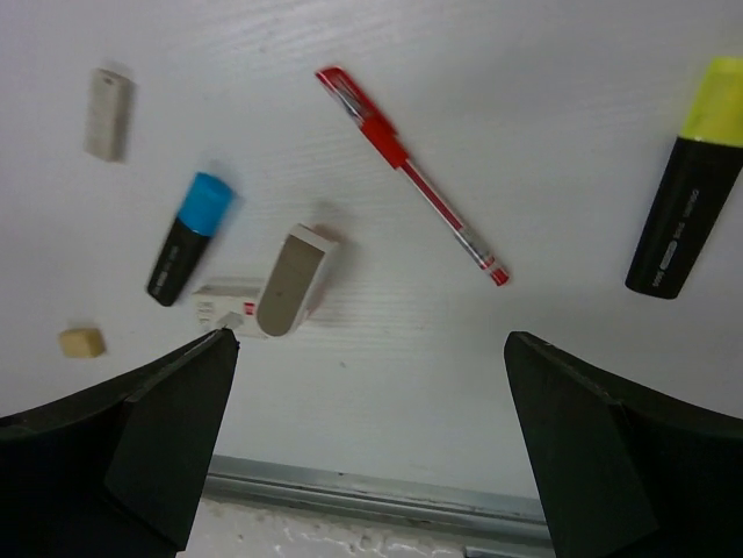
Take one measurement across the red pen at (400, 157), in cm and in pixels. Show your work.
Physical size ~ 14.6 cm
Endpoints: (327, 67), (503, 284)
Size in the image = sqrt((503 - 327)**2 + (284 - 67)**2) = 279 px
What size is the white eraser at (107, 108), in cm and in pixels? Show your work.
Physical size ~ 5.5 cm
Endpoints: (101, 159), (113, 72)
Size in the image = sqrt((113 - 101)**2 + (159 - 72)**2) = 88 px
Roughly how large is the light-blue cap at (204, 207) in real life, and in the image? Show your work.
Physical size ~ 3.5 cm
Endpoints: (193, 229), (218, 180)
Size in the image = sqrt((218 - 193)**2 + (229 - 180)**2) = 55 px
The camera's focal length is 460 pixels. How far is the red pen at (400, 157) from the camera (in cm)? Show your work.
Distance from the camera = focal length * physical size / size in the image = 460 * 14.6 / 279 = 24.1 cm
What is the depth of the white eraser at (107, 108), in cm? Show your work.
Distance from the camera = focal length * physical size / size in the image = 460 * 5.5 / 88 = 28.8 cm
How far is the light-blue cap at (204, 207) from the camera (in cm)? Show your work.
Distance from the camera = focal length * physical size / size in the image = 460 * 3.5 / 55 = 29.3 cm
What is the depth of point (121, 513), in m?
0.08
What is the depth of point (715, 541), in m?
0.06
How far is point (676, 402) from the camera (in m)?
0.09
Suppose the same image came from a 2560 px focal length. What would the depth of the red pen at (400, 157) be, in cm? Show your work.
Distance from the camera = focal length * physical size / size in the image = 2560 * 14.6 / 279 = 134.0 cm
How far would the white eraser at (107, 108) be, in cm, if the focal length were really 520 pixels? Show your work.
Distance from the camera = focal length * physical size / size in the image = 520 * 5.5 / 88 = 32.5 cm
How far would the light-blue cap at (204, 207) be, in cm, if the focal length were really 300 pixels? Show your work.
Distance from the camera = focal length * physical size / size in the image = 300 * 3.5 / 55 = 19.1 cm
